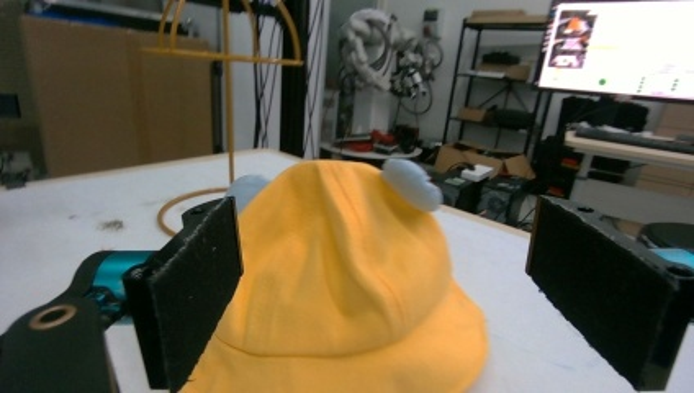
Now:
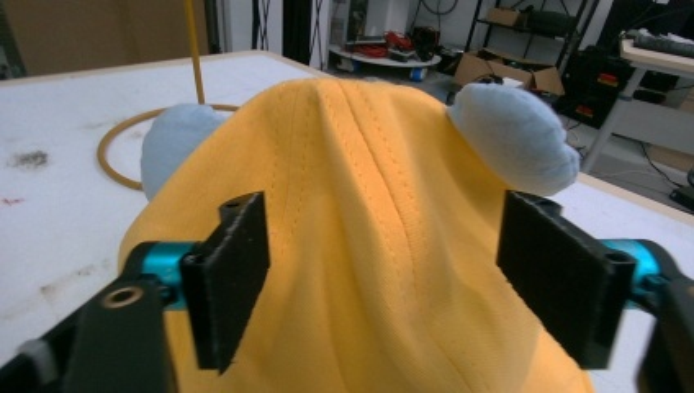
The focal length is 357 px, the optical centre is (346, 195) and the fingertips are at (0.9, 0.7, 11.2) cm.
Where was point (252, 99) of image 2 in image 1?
[283, 171]
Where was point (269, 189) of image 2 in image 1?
[292, 216]
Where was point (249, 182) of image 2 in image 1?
[282, 212]
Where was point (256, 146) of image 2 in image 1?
[285, 194]
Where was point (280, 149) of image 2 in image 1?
[298, 195]
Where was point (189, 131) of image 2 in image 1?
[252, 187]
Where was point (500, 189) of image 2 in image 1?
[408, 210]
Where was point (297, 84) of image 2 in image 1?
[306, 163]
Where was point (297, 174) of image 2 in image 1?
[307, 207]
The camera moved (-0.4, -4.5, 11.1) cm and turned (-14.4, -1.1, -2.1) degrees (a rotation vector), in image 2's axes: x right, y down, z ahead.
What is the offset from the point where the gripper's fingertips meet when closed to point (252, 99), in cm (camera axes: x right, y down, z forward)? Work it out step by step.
Same point in image 1: (283, 171)
Lens distortion: small
With the camera's turn undone = (283, 171) rotated by (14.4, 1.1, 2.1) degrees = (290, 75)
Shift in x = 290 − 252 = 38 px
Pixels from centre = 290 − 346 = -56 px
Depth = (focal length × move right − pixels from centre × move ahead) ÷ shift = (357 × (-0.4) − (-56) × 11.1) ÷ 38 = (-142.8 − (-621.6)) ÷ 38 = 478.8 ÷ 38 = 12.6 cm
Right of the camera = (x − centre x) × depth ÷ focal length = (252 − 346) × 12.6 ÷ 357 = -3.3 cm
Down from the camera = (y − centre y) × depth ÷ focal length = (99 − 195) × 12.6 ÷ 357 = -3.4 cm
From the fingertips = (right, down, depth) − fingertips = (-3.3, -3.4, 12.6) − (0.9, 0.7, 11.2) = (-4.2, -4.1, 1.4) cm
Between the fingers? no
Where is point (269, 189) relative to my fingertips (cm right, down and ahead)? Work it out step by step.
Same point in image 1: (292, 216)
Lens distortion: small
With the camera's turn undone = (292, 216) rotated by (14.4, 1.1, 2.1) degrees = (299, 124)
Shift in y = 124 − 189 = -65 px
Pixels from centre = 124 − 195 = -71 px
Depth = (focal length × move down − pixels from centre × move ahead) ÷ shift = (357 × (-4.5) − (-71) × 11.1) ÷ (-65) = (-1606.5 − (-788.1)) ÷ (-65) = -818.4 ÷ (-65) = 12.6 cm
Right of the camera = (x − centre x) × depth ÷ focal length = (269 − 346) × 12.6 ÷ 357 = -2.7 cm
Down from the camera = (y − centre y) × depth ÷ focal length = (189 − 195) × 12.6 ÷ 357 = -0.2 cm
From the fingertips = (right, down, depth) − fingertips = (-2.7, -0.2, 12.6) − (0.9, 0.7, 11.2) = (-3.6, -0.9, 1.4) cm
Between the fingers? no
